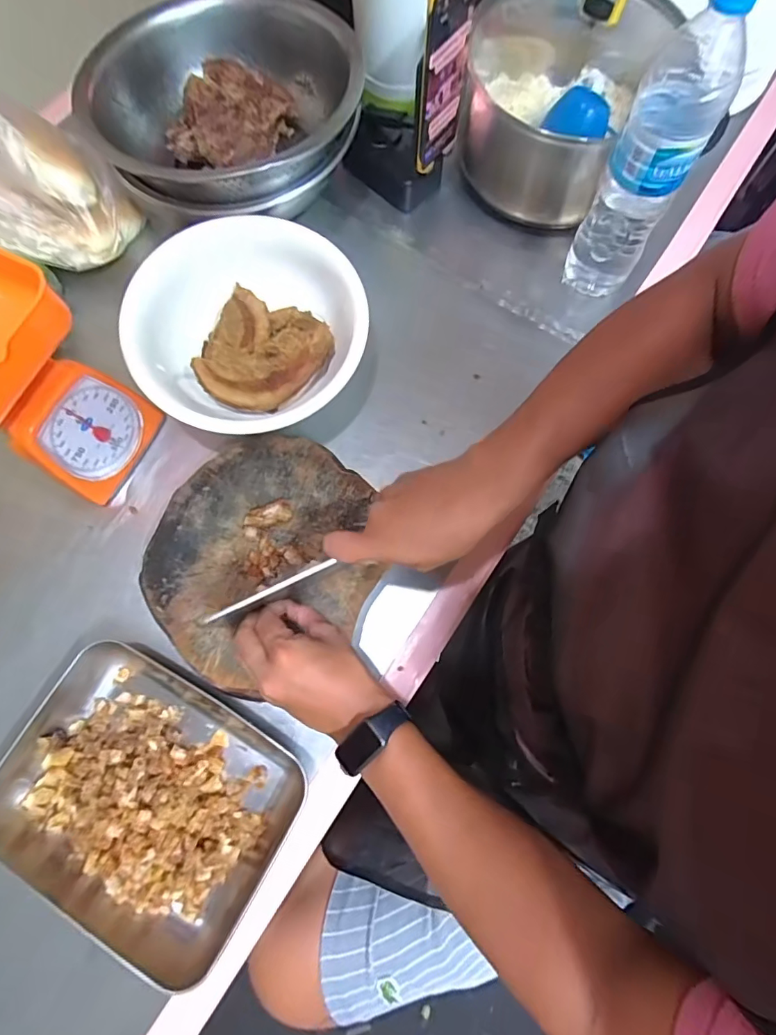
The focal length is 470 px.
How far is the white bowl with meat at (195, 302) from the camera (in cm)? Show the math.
Opposite edges: (117, 323), (370, 323)
Physical size ≈ 27.6 cm
Apparent size = 370 - 117 = 253 px
Depth = focal length × physical size / apparent size = 470 × 27.6 / 253 = 51.3 cm
